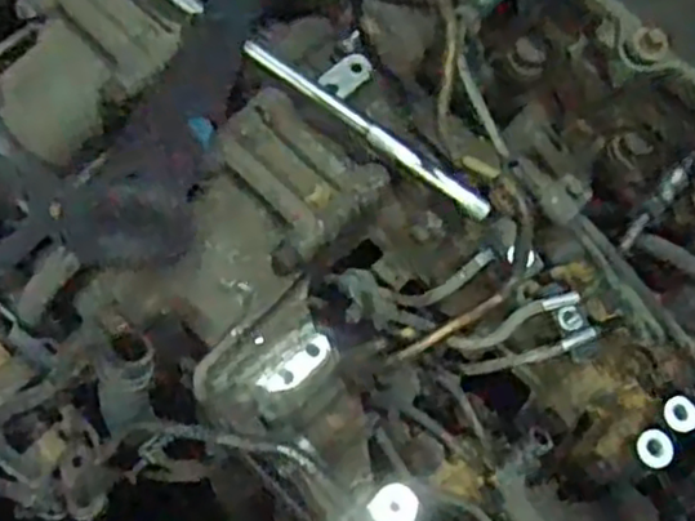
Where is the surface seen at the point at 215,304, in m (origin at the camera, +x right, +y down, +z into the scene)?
(-0.085, 0.029, 0.562)

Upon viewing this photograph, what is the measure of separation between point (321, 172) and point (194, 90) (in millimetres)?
100

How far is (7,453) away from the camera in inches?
21.59

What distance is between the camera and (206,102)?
573mm

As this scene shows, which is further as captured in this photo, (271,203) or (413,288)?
(413,288)

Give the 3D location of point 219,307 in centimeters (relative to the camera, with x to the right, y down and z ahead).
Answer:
(-8.3, 3.1, 56.2)

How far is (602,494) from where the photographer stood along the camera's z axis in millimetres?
570

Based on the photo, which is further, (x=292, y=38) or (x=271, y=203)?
(x=292, y=38)

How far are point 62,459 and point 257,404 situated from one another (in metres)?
0.135

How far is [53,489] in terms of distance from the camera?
560 mm

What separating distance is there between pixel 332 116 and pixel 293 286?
0.385ft

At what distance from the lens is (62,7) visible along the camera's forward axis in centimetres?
58.8

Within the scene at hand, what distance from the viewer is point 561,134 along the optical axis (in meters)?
0.628

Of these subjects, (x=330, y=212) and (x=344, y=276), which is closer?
(x=330, y=212)

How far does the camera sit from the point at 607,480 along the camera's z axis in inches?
22.13

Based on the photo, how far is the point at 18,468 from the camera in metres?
0.552

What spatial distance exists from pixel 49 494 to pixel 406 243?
28.9 cm

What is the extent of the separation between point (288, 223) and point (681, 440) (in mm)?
287

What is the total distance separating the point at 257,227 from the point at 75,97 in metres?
0.157

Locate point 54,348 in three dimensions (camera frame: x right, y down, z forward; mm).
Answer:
(-213, 64, 635)

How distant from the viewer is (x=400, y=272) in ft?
2.035
